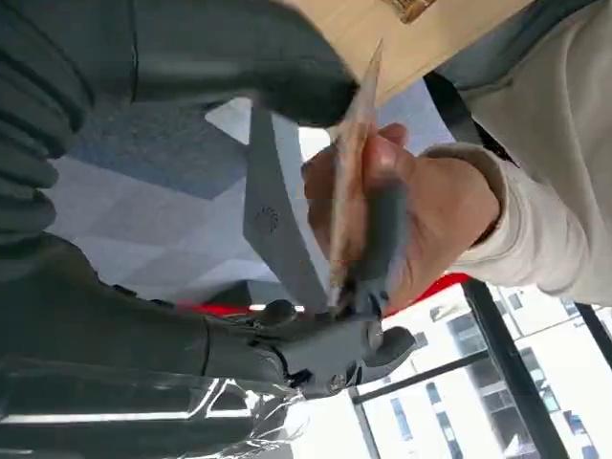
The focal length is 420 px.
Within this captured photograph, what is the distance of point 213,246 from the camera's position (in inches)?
97.97

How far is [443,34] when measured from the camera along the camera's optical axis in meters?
0.502

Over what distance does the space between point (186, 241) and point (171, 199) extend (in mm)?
427

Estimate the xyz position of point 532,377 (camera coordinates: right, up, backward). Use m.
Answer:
(1.653, -1.081, -2.875)

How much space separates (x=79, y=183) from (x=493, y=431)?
3.185 metres

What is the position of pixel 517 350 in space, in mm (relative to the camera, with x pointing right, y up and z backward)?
(1581, -903, -2950)

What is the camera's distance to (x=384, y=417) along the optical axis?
3545 millimetres

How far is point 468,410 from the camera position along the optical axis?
3.166m

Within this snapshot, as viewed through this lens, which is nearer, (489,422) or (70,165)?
(70,165)

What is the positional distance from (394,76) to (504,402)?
321.3 cm

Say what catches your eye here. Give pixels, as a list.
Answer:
- card [354, 172]

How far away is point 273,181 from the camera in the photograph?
134.7 centimetres

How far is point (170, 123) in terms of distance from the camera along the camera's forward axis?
154.4cm

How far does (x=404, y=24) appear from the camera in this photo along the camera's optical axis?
18.49 inches

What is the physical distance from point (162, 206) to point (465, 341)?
258.4 cm

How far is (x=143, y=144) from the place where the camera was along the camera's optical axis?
5.248 feet

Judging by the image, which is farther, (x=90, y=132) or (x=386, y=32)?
(x=90, y=132)
